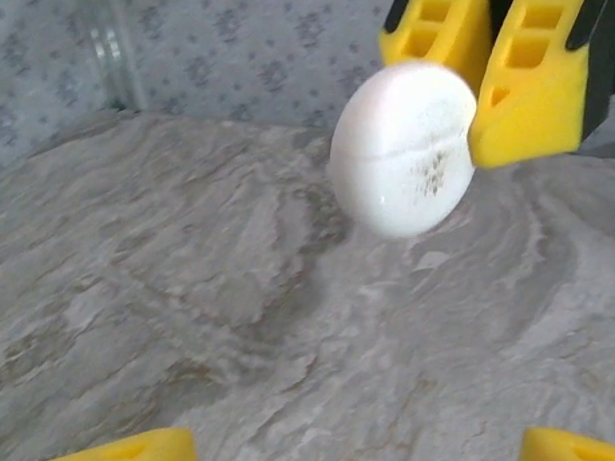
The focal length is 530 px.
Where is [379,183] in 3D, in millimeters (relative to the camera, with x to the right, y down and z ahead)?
(18, -12, 133)

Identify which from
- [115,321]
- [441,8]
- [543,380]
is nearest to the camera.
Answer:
[441,8]

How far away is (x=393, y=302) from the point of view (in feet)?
1.370

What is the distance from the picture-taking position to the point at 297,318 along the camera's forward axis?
41.2cm

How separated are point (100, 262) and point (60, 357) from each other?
11.1 cm

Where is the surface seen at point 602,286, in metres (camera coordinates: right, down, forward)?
(0.244, 0.046, 0.414)

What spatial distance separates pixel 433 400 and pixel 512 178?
1.015 ft

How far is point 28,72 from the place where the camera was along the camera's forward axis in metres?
0.688

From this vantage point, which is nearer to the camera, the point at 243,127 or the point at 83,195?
the point at 83,195

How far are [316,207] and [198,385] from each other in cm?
23.1

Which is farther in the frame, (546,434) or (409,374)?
(409,374)

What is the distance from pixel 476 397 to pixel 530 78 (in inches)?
10.11

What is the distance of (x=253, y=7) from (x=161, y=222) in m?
0.336

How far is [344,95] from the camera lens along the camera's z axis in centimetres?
73.0

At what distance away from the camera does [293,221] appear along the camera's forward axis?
51.9 cm

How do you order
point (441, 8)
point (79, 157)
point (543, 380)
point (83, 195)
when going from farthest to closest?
point (79, 157) > point (83, 195) > point (543, 380) > point (441, 8)

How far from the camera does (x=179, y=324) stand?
416mm

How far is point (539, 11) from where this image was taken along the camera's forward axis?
14.8 cm

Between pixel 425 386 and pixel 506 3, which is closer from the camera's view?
pixel 506 3

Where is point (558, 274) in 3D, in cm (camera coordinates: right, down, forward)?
(21.4, 3.7, 43.0)

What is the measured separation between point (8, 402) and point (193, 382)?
0.412 ft

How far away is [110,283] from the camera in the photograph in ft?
1.517

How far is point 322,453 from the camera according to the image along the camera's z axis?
31.7cm
